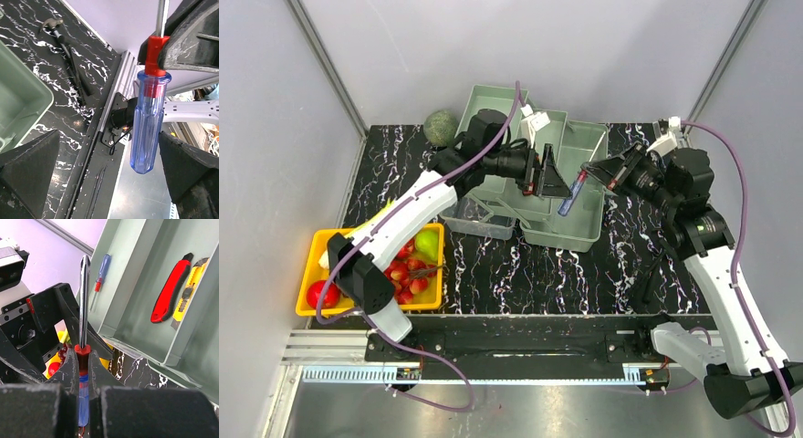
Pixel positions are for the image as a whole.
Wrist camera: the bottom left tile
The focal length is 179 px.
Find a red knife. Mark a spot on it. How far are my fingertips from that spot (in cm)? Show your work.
Where the fingertips would meet: pixel (85, 353), depth ≈ 14.9 cm
Red knife: pixel (172, 287), depth ≈ 36.2 cm
Forward = object depth - fingertip depth = 36.2 - 14.9 = 21.3 cm
Right of the fingertips ≈ 17.5 cm
Down from the fingertips ≈ -10.7 cm
Straight-line distance = √(forward² + right² + down²) = √(21.3² + 17.5² + (-10.7)²) = 29.6 cm
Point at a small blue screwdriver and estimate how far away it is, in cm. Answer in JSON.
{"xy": [100, 278], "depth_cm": 47.5}
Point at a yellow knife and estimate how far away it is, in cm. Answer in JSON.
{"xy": [189, 283], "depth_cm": 34.4}
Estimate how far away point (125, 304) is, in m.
0.386
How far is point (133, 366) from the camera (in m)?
0.566
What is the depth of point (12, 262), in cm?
18.0
